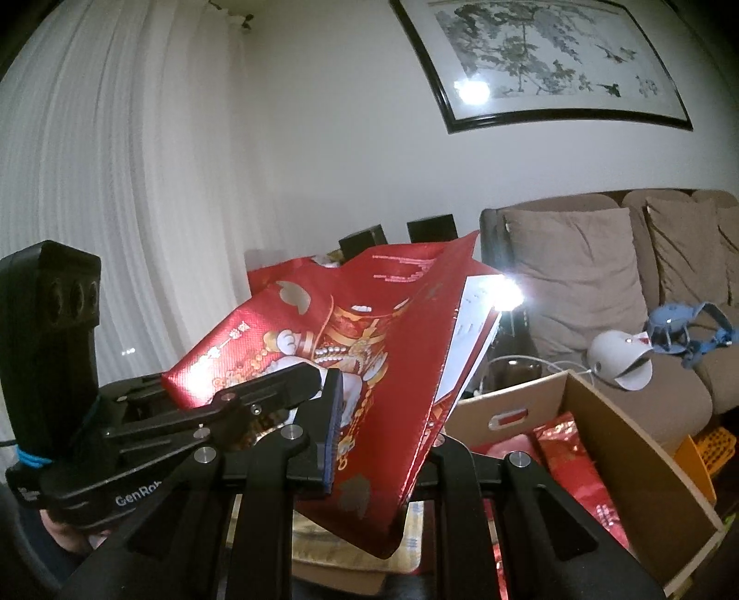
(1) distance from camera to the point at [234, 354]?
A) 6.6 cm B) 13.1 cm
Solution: B) 13.1 cm
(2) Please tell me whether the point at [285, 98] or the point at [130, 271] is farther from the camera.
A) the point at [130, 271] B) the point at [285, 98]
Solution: B) the point at [285, 98]
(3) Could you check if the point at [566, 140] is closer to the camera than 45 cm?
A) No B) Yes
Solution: A) No
